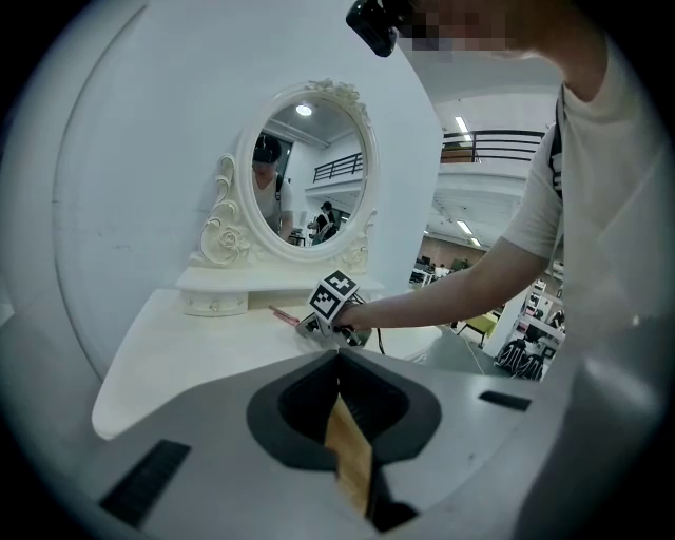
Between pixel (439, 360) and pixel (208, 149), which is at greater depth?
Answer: pixel (439, 360)
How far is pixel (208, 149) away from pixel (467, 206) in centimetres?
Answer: 457 cm
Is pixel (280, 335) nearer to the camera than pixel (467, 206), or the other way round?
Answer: pixel (280, 335)
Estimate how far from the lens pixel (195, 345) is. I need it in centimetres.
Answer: 25 cm
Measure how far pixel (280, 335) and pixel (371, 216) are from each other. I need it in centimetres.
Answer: 60 cm
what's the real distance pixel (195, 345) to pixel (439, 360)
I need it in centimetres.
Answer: 229 cm
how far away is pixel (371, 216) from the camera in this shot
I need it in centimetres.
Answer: 70 cm
